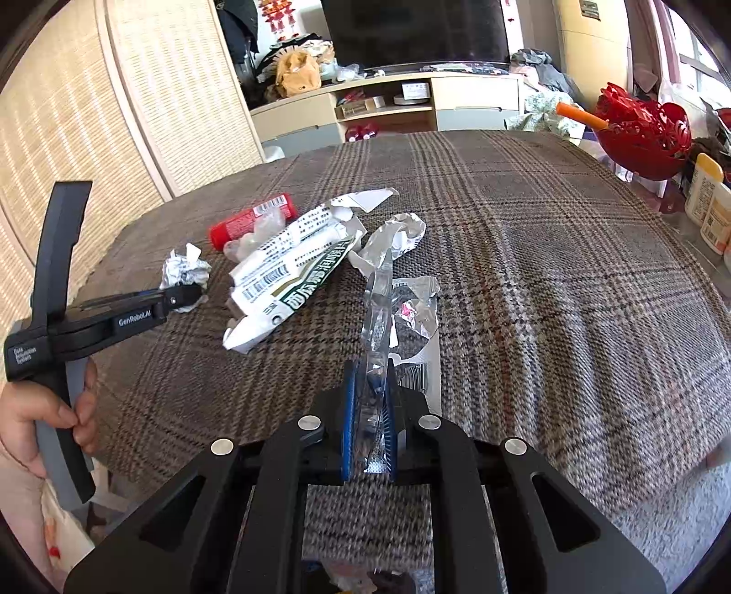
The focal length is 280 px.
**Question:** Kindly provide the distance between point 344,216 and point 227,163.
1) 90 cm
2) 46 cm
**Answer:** 1

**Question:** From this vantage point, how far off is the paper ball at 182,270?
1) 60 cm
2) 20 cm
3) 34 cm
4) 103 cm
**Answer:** 2

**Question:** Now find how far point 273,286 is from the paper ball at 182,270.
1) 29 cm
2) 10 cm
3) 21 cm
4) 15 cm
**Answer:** 2

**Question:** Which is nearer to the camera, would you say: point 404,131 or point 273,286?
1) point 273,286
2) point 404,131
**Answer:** 1

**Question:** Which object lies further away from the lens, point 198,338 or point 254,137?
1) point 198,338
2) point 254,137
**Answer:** 2

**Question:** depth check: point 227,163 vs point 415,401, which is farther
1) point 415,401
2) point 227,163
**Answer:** 2

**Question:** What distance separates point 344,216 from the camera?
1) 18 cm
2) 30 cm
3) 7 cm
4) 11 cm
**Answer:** 1

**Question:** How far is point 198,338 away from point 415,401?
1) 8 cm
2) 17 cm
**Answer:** 2

